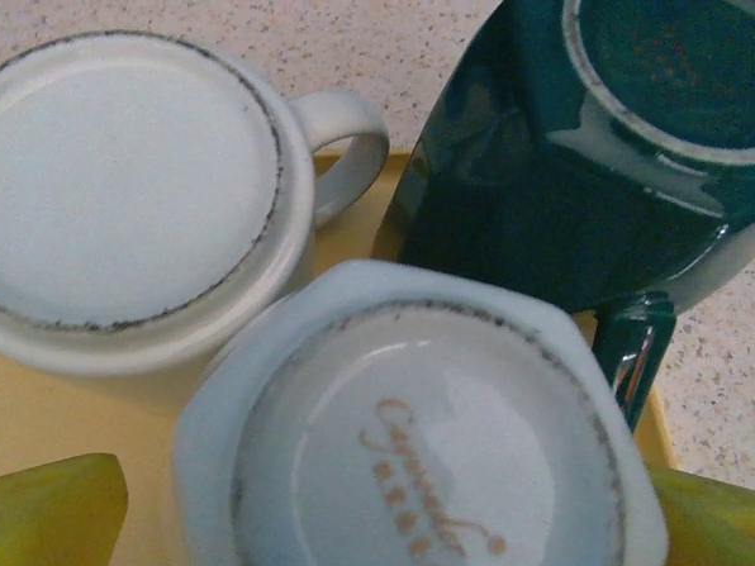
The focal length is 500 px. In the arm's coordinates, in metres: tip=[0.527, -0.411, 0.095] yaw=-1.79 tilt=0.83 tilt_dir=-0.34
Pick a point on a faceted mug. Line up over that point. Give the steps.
Faceted mug: pixel (426, 467)
Going straight down, the gripper lands at: (356, 484)
Offset right in the picture ≈ 0.004 m
Offset up in the picture ≈ 0.002 m
Picture right, in the arm's axes = (cos(yaw), sin(yaw)) = (cos(-1.79), sin(-1.79)) = (-0.217, -0.976)
Picture up, in the arm's axes = (-sin(yaw), cos(yaw)) = (0.976, -0.217)
Move = offset right × picture right + offset up × picture up = 0.004 × (-0.217, -0.976) + 0.002 × (0.976, -0.217) = (0.001, -0.004) m
Target = tip + move = (0.527, -0.411) + (0.001, -0.004) = (0.528, -0.415) m
Length of the move = √(0.001² + (-0.004)²) = 0.004 m
Lined up already (within 0.02 m)? 0.004 < 0.02, so yes
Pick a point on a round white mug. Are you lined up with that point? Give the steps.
Round white mug: pixel (117, 189)
Going straight down, the gripper lands at: (356, 484)
Offset right in the picture ≈ -0.049 m
Offset up in the picture ≈ 0.055 m
Picture right, in the arm's axes = (cos(yaw), sin(yaw)) = (cos(-1.79), sin(-1.79)) = (-0.217, -0.976)
Picture up, in the arm's axes = (-sin(yaw), cos(yaw)) = (0.976, -0.217)
Move = offset right × picture right + offset up × picture up = -0.049 × (-0.217, -0.976) + 0.055 × (0.976, -0.217) = (0.064, 0.036) m
Target = tip + move = (0.527, -0.411) + (0.064, 0.036) = (0.591, -0.375) m
Length of the move = √(0.064² + 0.036²) = 0.073 m
Lined up (within 0.02 m)? 0.073 ≥ 0.02, so no
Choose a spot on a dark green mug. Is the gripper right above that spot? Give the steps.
Dark green mug: pixel (540, 203)
Going straight down, the gripper lands at: (356, 484)
Offset right in the picture ≈ 0.029 m
Offset up in the picture ≈ 0.048 m
Picture right, in the arm's axes = (cos(yaw), sin(yaw)) = (cos(-1.79), sin(-1.79)) = (-0.217, -0.976)
Picture up, in the arm's axes = (-sin(yaw), cos(yaw)) = (0.976, -0.217)
Move = offset right × picture right + offset up × picture up = 0.029 × (-0.217, -0.976) + 0.048 × (0.976, -0.217) = (0.041, -0.039) m
Target = tip + move = (0.527, -0.411) + (0.041, -0.039) = (0.568, -0.450) m
Length of the move = √(0.041² + (-0.039)²) = 0.057 m
Lined up (within 0.02 m)? 0.057 ≥ 0.02, so no
